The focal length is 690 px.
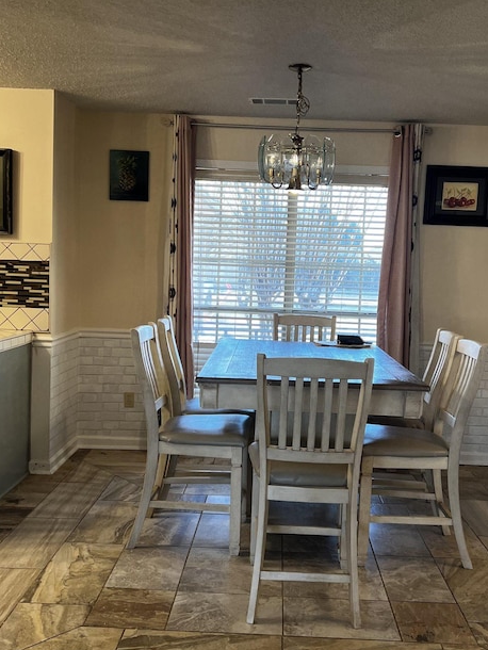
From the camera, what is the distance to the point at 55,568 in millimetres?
2942

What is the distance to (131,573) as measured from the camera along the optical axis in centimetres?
289

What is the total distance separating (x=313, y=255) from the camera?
4747mm

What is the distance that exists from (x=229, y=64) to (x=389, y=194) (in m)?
1.59

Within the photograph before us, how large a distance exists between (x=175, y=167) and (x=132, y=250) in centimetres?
64

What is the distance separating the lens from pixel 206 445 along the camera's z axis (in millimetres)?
3086

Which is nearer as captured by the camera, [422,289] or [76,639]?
[76,639]

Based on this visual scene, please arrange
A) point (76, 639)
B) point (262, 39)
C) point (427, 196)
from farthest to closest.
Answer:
point (427, 196)
point (262, 39)
point (76, 639)

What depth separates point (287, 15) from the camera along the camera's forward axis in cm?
265

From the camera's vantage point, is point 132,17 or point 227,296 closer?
point 132,17

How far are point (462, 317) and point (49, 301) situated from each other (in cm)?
270

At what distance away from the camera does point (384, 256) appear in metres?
4.57

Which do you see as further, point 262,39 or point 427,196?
point 427,196

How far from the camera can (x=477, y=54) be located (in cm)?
304

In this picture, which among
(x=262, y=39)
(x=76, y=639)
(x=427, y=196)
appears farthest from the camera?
(x=427, y=196)

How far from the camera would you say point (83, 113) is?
4.64 m

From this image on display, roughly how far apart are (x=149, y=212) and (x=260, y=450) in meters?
2.57

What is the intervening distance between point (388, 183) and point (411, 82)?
41.5 inches

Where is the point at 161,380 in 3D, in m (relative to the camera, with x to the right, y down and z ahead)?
(-0.40, 0.27, 3.41)

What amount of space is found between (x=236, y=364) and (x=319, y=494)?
2.79ft

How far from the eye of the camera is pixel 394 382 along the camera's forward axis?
285cm

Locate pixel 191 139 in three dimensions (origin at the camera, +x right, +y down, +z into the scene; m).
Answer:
(-0.35, -1.23, 4.57)

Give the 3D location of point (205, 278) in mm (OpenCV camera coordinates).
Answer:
(-269, -323, 4821)
